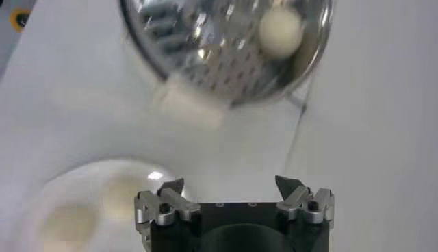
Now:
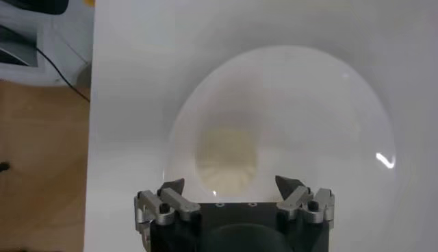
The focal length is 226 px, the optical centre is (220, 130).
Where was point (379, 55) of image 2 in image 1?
[205, 171]
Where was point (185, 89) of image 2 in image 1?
[51, 172]
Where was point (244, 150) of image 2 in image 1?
[86, 223]
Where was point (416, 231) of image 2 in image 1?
out of view
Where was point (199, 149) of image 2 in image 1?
[47, 219]
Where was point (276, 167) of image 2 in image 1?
[109, 237]
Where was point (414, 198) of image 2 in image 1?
out of view
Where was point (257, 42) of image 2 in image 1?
[118, 149]
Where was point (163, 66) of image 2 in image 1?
[37, 153]
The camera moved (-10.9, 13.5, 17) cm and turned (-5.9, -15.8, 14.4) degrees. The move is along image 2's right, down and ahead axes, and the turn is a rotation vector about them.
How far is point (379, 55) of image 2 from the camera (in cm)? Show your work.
Match in image 1: (205, 171)
Lens distortion: small
With the camera's turn undone = (205, 171) rotated by (5.9, 15.8, -14.4) degrees = (275, 143)
Disparity in x = 275 − 379 = -104 px
Pixels from centre = 275 − 220 = 55 px
Depth = (focal length × move right − pixels from centre × move ahead) ÷ disparity = (226 × (-10.9) − 55 × 17) ÷ (-104) = (-2463.4 − 935) ÷ (-104) = -3398.4 ÷ (-104) = 32.7 cm
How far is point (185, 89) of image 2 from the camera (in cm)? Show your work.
Match in image 1: (51, 172)
Lens distortion: small
With the camera's turn undone = (51, 172) rotated by (5.9, 15.8, -14.4) degrees = (145, 172)
Disparity in y = 172 − 89 = 83 px
Pixels from centre = 172 − 130 = 42 px
Depth = (focal length × move down − pixels from centre × move ahead) ÷ disparity = (226 × 13.5 − 42 × 17) ÷ 83 = (3051 − 714) ÷ 83 = 2337 ÷ 83 = 28.2 cm
